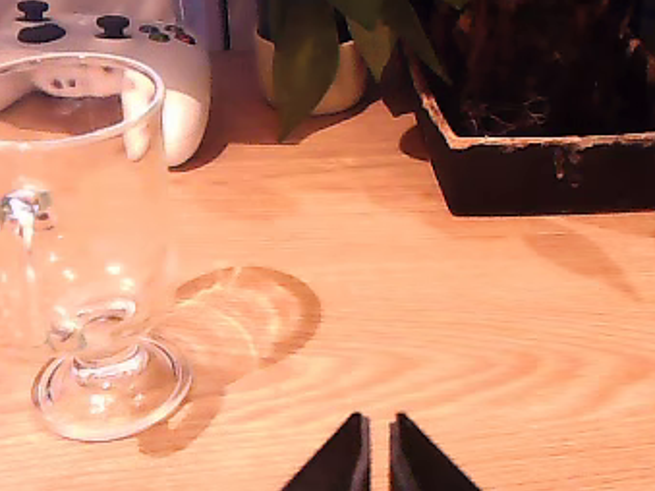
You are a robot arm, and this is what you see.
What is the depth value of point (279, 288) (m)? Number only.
0.363
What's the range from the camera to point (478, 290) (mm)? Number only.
366
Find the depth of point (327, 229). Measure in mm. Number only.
400
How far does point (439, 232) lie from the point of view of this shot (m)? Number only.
0.402
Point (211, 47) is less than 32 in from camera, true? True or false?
true
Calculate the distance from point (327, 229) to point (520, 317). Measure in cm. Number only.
9.9
